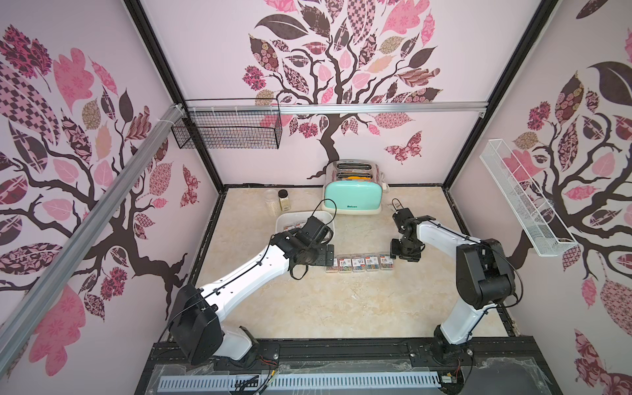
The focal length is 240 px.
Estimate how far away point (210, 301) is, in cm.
42.6
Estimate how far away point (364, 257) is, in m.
0.956
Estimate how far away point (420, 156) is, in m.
1.145
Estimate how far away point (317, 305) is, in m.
0.858
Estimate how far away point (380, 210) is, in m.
1.103
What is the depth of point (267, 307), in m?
0.860
